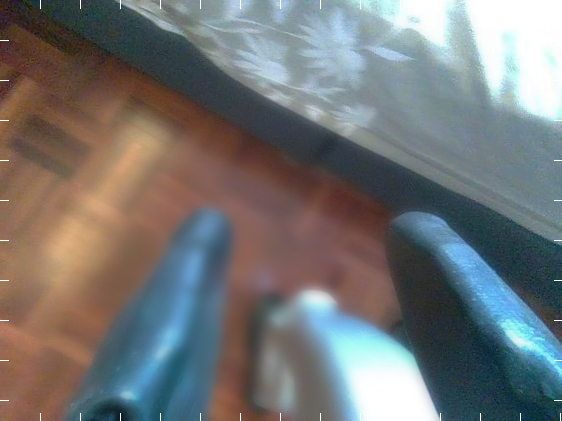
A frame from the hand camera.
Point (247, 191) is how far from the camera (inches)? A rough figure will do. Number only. 27
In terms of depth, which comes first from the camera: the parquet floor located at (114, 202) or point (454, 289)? point (454, 289)
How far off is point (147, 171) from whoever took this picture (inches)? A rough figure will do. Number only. 26
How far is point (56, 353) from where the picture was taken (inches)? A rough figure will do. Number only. 24
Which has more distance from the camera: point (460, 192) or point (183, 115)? point (183, 115)
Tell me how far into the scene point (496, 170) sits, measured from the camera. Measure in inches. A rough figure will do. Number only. 15
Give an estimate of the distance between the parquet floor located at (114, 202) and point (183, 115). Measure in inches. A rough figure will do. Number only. 8
